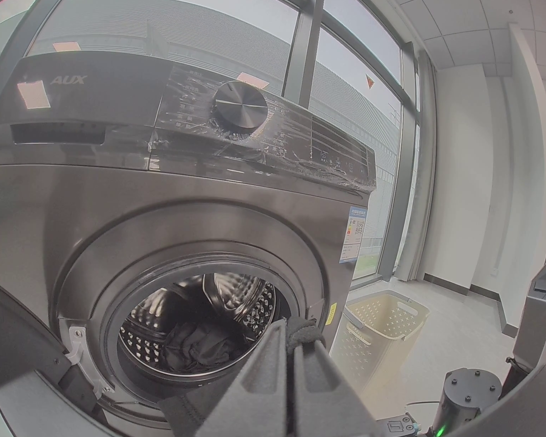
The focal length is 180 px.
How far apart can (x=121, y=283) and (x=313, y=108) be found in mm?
1173

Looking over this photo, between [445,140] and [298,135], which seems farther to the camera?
[445,140]

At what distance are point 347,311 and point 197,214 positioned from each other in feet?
1.999

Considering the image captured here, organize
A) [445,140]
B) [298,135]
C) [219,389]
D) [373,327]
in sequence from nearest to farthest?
[298,135]
[219,389]
[373,327]
[445,140]

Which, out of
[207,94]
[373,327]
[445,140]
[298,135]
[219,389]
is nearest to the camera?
[207,94]

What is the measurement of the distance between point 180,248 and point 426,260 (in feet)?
8.259

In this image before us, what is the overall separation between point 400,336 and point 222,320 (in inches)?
21.20

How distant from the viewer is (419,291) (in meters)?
1.482

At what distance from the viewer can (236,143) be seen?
0.614 feet

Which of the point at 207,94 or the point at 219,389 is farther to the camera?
the point at 219,389

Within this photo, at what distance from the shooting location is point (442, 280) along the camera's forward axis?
1.578 m

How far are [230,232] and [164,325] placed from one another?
48.3 centimetres

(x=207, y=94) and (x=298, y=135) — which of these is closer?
(x=207, y=94)

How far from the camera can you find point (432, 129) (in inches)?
60.32

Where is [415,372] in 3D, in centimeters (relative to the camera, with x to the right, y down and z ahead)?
(68.0, 74.6, 56.2)

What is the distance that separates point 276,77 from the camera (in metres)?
0.886

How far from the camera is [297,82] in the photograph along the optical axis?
0.806 meters

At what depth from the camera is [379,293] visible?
0.737 meters

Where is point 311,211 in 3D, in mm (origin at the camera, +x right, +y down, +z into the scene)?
(57, -11, 267)

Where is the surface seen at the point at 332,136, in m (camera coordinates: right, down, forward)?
(0.092, -0.130, 0.267)

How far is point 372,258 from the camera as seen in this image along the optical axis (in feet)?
5.529

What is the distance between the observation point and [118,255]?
0.159 meters
